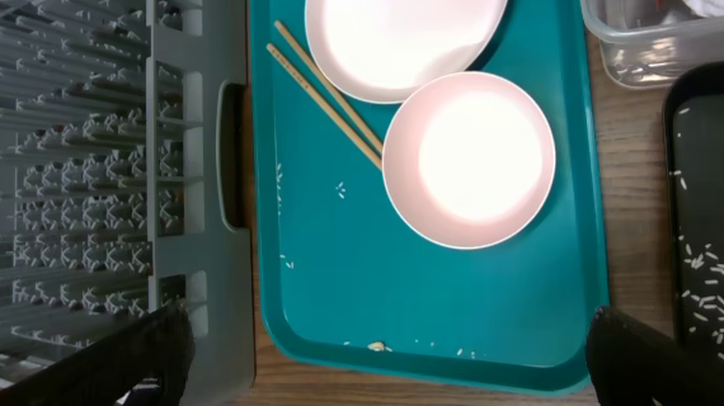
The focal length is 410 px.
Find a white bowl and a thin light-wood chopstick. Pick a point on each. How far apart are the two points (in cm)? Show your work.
White bowl: at (469, 150), depth ≈ 31.8 cm
Thin light-wood chopstick: at (296, 75), depth ≈ 40.3 cm
Offset in the image plane ≈ 17.1 cm
Depth offset = 40.3 - 31.8 = 8.5 cm
Straight-line distance = √(offset in the image plane² + depth offset²) = √(17.1² + 8.5²) = 19.1 cm
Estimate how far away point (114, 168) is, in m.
0.50
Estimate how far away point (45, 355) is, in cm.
47.1
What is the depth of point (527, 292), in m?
0.30
